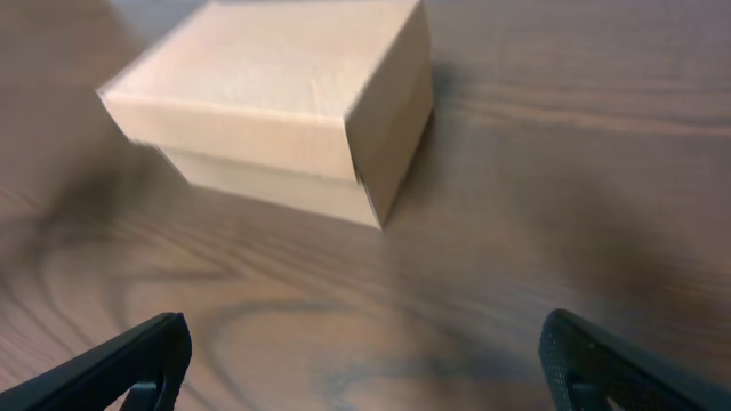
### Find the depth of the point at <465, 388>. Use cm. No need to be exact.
19 cm

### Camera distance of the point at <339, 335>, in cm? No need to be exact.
23 cm

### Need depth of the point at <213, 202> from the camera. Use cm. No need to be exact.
32 cm

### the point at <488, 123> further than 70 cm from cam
No

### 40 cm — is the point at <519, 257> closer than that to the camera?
Yes

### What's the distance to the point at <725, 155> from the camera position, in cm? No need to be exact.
24 cm

